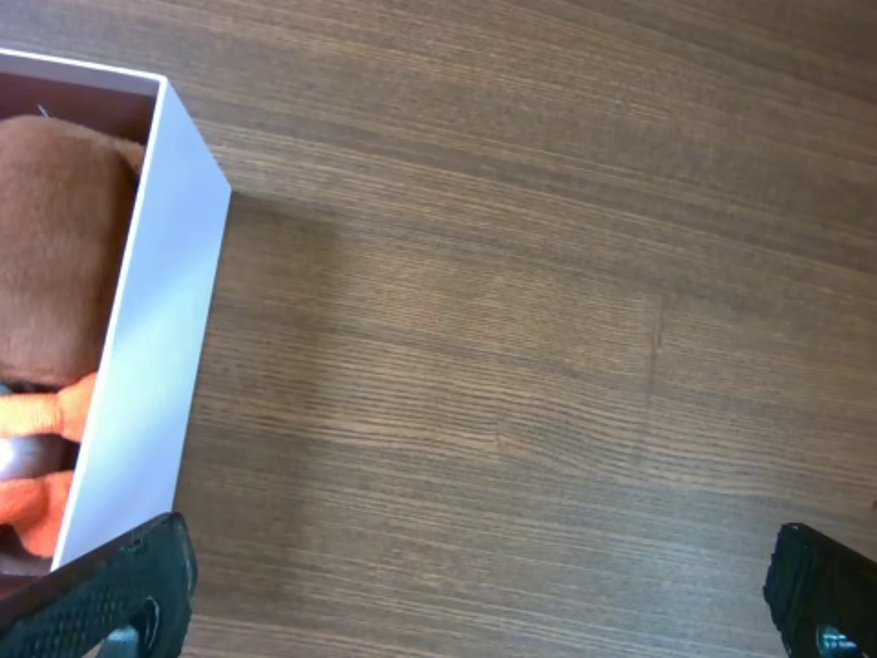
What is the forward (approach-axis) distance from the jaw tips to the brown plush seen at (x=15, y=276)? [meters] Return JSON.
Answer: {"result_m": 0.115}
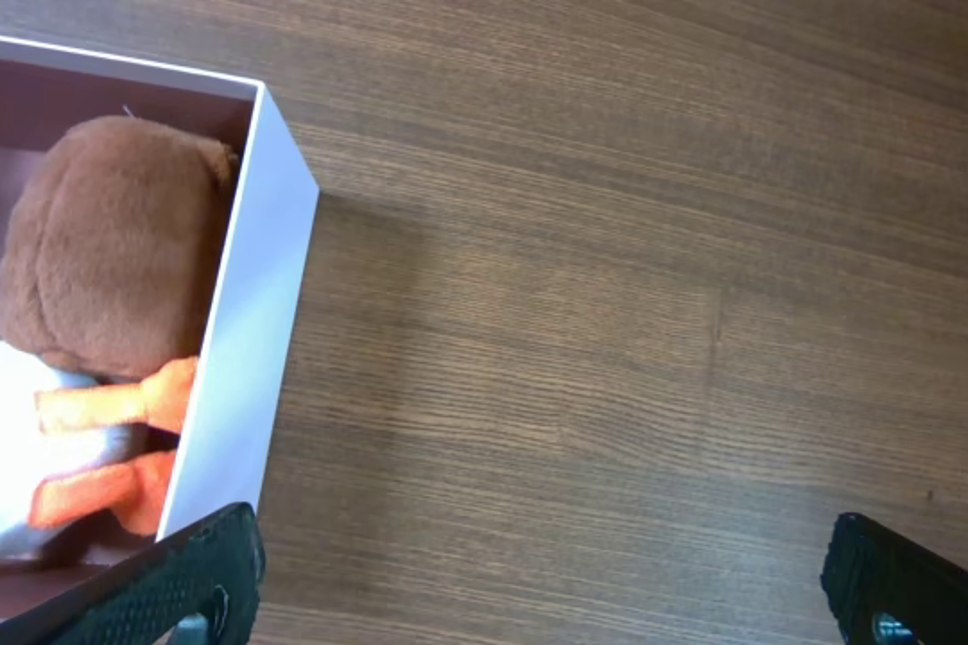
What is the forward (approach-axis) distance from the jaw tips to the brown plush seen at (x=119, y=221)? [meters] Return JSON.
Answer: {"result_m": 0.127}
